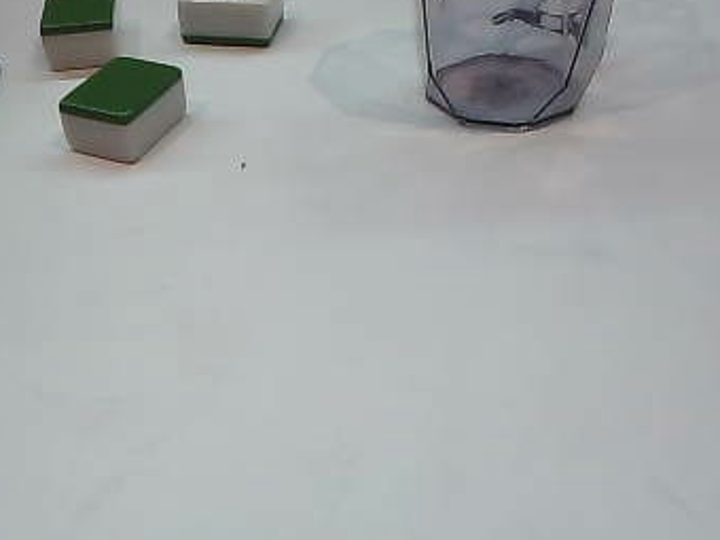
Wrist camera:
Behind point (x=507, y=303), at a greater camera distance, sits point (x=524, y=147), by 7.1 cm.
Of point (x=392, y=365) and point (x=34, y=145), the one sitting further away is point (x=34, y=145).
From the viewpoint of this photo, point (x=246, y=462) is 25.6 cm away.
A string stretched from point (x=13, y=193) to point (x=524, y=147) would measure 19.6 cm.
Measured from the camera, point (x=13, y=193) is 35.5 cm away.
Point (x=500, y=286) has a depth from the camera of 31.3 cm.
As the crow flies, point (x=246, y=462) to point (x=392, y=365) is 5.5 cm.
